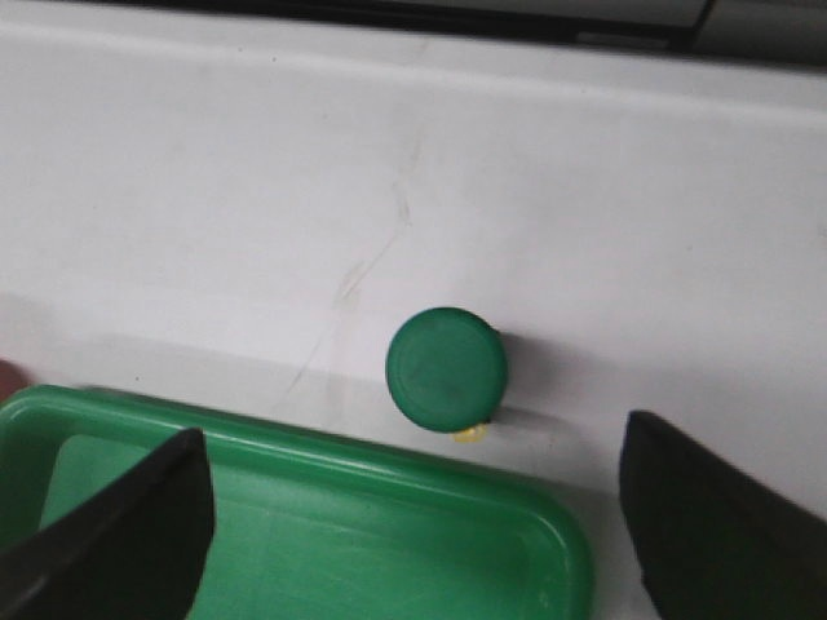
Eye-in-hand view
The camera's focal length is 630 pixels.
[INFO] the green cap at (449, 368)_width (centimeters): 4
